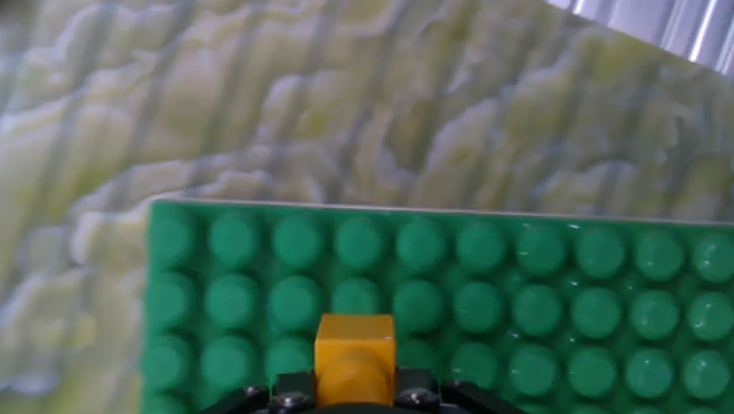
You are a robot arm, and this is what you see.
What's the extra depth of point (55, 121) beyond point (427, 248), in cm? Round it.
around 6 centimeters
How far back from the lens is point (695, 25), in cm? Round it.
around 40 centimeters
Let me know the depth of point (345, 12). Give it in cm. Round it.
around 38 centimeters
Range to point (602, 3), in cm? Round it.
around 39 centimeters
